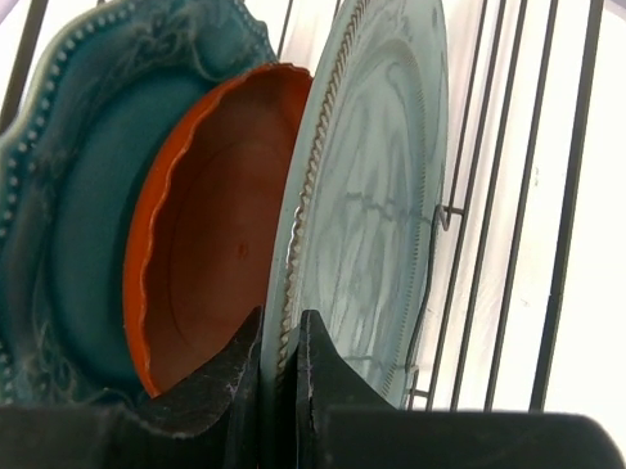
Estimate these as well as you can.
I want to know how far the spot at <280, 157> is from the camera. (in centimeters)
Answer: Roughly 23.5 centimeters.
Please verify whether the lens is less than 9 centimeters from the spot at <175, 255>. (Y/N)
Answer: N.
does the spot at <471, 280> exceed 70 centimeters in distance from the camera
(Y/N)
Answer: N.
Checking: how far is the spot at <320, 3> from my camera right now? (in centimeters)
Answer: Approximately 35.0 centimeters.
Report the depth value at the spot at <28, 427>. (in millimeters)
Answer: Roughly 33 millimeters from the viewpoint.
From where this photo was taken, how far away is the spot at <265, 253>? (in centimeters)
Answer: Approximately 23.2 centimeters.
